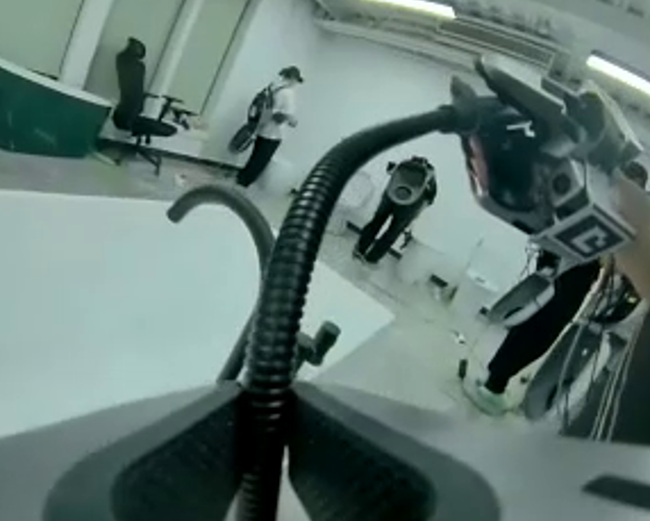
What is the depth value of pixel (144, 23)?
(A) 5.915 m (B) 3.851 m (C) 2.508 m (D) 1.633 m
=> (C)
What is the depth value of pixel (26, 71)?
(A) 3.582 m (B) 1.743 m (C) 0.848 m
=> (B)
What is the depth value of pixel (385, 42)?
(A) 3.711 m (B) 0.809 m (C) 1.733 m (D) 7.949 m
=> (A)
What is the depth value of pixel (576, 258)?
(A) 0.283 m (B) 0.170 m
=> (A)
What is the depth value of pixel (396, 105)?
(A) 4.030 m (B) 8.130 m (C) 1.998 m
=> (A)
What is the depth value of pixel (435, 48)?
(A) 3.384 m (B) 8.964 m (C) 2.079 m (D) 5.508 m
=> (A)
